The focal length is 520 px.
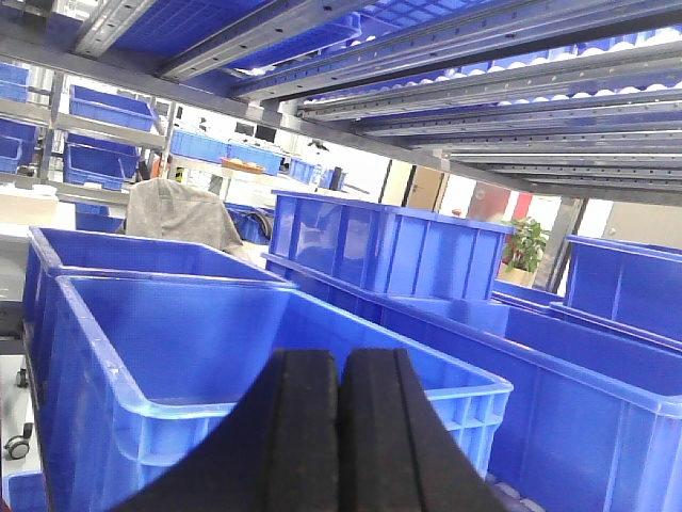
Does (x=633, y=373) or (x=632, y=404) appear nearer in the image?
(x=632, y=404)

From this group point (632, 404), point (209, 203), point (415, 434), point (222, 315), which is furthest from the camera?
point (209, 203)

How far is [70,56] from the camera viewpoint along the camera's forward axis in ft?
2.921

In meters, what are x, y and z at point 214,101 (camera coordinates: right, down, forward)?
(-0.225, -0.259, 1.039)

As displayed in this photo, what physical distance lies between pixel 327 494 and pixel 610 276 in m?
1.122

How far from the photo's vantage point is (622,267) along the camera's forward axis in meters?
1.028

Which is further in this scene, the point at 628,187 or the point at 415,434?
the point at 628,187

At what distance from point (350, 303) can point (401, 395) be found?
835 millimetres

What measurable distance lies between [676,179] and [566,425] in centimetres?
79.4

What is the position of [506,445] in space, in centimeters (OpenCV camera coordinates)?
(21.3, 25.4, 63.2)

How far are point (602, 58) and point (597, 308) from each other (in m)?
0.633

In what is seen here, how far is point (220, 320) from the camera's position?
28.30 inches

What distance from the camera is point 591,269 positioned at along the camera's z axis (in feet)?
3.526

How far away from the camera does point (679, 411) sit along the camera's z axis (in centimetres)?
49.0

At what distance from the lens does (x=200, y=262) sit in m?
1.084

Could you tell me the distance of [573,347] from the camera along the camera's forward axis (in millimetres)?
929

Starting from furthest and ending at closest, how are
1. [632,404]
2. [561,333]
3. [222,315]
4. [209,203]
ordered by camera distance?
[209,203] > [561,333] > [222,315] > [632,404]

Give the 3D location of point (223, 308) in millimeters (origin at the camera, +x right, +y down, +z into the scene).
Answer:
(-144, 104, 718)

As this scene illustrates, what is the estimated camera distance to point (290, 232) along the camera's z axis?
45.62 inches

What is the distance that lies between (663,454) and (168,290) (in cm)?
56.9

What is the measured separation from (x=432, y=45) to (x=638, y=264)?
2.279 ft

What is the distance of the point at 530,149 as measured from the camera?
3.575 ft

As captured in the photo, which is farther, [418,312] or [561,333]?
[561,333]
